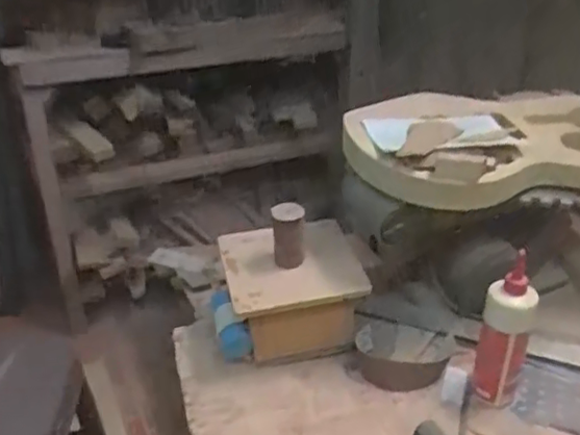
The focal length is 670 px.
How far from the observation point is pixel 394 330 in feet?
3.556

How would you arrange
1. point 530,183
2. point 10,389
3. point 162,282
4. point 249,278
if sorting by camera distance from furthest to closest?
point 162,282 > point 10,389 > point 249,278 > point 530,183

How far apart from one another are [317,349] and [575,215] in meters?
0.601

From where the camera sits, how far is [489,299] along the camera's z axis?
0.879 metres

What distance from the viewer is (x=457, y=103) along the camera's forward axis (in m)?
1.083

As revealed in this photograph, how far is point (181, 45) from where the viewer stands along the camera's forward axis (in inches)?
66.91

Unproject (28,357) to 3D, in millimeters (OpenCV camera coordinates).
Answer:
(-599, 321, 1548)

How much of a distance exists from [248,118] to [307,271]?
113.9 centimetres

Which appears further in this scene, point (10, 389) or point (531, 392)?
point (10, 389)

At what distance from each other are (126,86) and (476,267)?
3.239ft

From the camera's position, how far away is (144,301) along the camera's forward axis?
2.103m

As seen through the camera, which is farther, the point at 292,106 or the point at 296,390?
the point at 292,106

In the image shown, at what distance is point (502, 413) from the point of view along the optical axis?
94.1 centimetres

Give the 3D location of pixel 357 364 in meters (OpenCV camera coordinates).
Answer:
(0.104, 0.227, 1.022)

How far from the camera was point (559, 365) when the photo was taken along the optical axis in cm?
101.1

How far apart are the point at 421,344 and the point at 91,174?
1.081 meters

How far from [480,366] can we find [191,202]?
1407 millimetres

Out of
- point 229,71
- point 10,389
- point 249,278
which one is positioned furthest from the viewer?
point 229,71

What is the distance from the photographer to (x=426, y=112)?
107.2cm

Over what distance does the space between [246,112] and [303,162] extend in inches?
11.43

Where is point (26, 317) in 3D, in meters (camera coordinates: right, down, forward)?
(-0.792, 0.302, 2.031)

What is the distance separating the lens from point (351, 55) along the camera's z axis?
6.195ft

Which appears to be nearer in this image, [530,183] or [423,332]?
[530,183]
